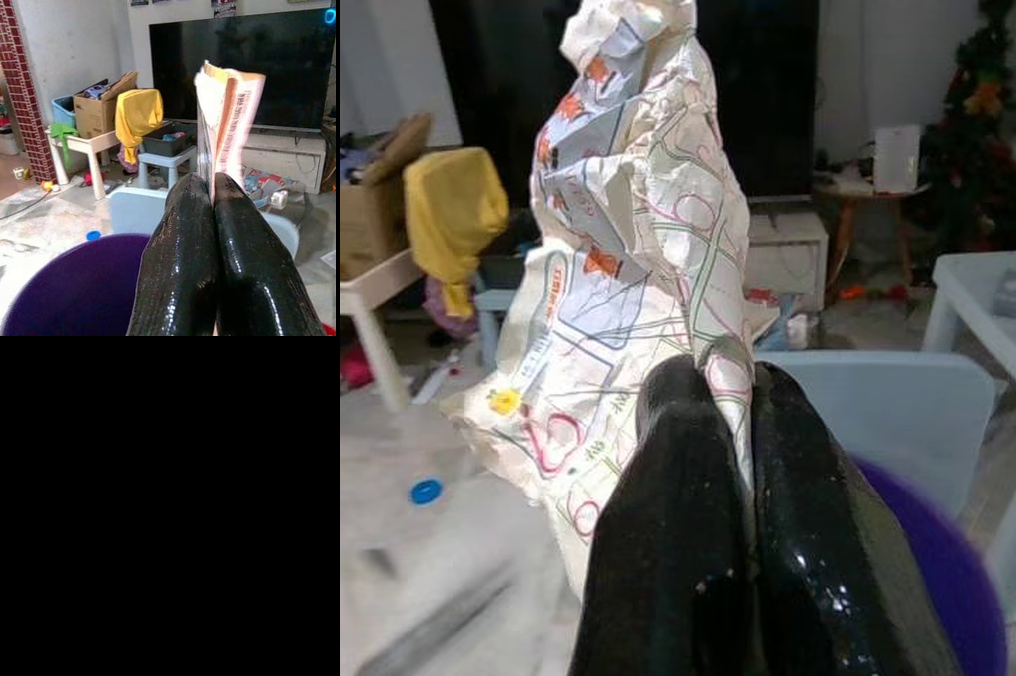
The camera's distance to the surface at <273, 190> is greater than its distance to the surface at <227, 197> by 1.29 meters.
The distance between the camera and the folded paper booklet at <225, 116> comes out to 0.08 meters.
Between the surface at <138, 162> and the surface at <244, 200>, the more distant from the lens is the surface at <138, 162>.
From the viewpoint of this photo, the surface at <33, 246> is 1.40 meters away.
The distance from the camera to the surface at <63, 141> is 1.72 meters.
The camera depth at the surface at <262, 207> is 1.04 meters.
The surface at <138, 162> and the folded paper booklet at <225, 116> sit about 1.62 meters from each other.
